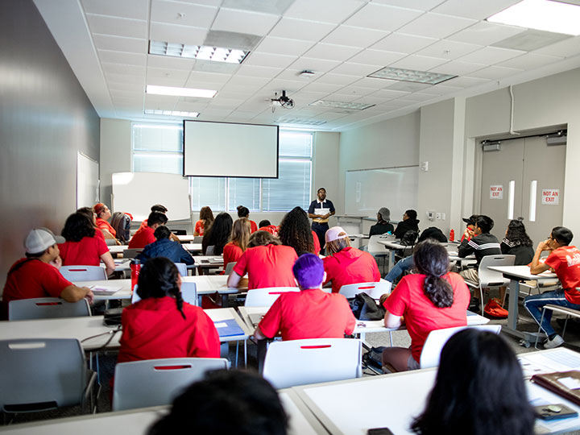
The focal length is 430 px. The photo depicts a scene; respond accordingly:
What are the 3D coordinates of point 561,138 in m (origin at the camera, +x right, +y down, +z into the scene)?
(3.63, -1.06, 5.71)

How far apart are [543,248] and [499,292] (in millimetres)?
1255

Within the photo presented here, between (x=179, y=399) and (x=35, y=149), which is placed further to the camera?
(x=35, y=149)

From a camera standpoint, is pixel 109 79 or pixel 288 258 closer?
pixel 288 258

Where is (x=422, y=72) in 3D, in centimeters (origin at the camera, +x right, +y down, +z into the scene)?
(182, -198, 587)

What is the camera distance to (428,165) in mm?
7695

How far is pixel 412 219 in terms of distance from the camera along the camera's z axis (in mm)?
7488

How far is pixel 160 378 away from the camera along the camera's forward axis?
1.71m

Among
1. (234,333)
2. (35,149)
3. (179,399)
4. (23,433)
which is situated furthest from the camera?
(35,149)

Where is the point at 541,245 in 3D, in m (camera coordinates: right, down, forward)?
(2.76, 0.30, 4.69)

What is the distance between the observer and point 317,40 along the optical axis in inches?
184

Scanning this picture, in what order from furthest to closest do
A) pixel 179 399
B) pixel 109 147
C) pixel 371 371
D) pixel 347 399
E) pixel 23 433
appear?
1. pixel 109 147
2. pixel 371 371
3. pixel 347 399
4. pixel 23 433
5. pixel 179 399

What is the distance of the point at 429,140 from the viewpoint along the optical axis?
768cm

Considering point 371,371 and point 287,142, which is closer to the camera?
point 371,371

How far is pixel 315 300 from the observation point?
228cm

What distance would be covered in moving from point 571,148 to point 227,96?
524cm

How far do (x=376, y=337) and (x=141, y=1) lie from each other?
396cm

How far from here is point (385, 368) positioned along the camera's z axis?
2.76m

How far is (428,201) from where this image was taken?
7.73 m

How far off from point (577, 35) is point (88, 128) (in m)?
7.42

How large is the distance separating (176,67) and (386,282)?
4156mm

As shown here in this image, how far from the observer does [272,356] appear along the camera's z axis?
6.10ft

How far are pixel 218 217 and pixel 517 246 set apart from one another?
386 cm
